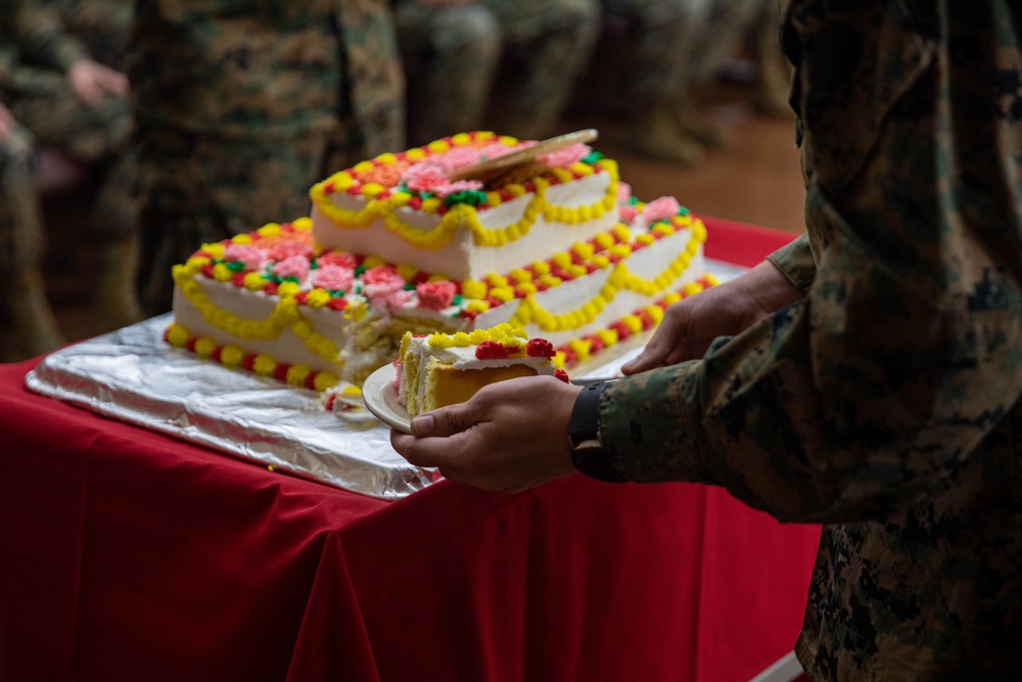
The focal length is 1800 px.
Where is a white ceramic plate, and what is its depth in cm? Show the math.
Pixel: (385, 399)
Edge pixels: (373, 372), (406, 433)
Size in the image = √((406 − 373)² + (433 − 372)²) = 69 px
Real size ≈ 5.6 cm
Depth = focal length × real size ÷ size in the image = 1800 × 5.6 ÷ 69 = 146.1 cm
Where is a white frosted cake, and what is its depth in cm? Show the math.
Pixel: (440, 264)
Edge pixels: (175, 301), (702, 227)
Size in the image = √((702 − 175)² + (301 − 227)²) = 532 px
Real size ≈ 51.6 cm
Depth = focal length × real size ÷ size in the image = 1800 × 51.6 ÷ 532 = 174.6 cm
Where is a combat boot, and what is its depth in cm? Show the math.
Pixel: (115, 288)
Edge pixels: (109, 330), (124, 239)
Size in the image = √((124 − 109)² + (330 − 239)²) = 92 px
Real size ≈ 15.2 cm
Depth = focal length × real size ÷ size in the image = 1800 × 15.2 ÷ 92 = 297.4 cm
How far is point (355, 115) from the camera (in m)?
2.32
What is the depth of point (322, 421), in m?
1.57
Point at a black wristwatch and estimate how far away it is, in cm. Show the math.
Pixel: (591, 437)
Edge pixels: (583, 389), (597, 480)
Size in the image = √((597 − 583)² + (480 − 389)²) = 92 px
Real size ≈ 6.4 cm
Depth = focal length × real size ÷ size in the image = 1800 × 6.4 ÷ 92 = 125.2 cm
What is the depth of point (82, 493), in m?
1.51
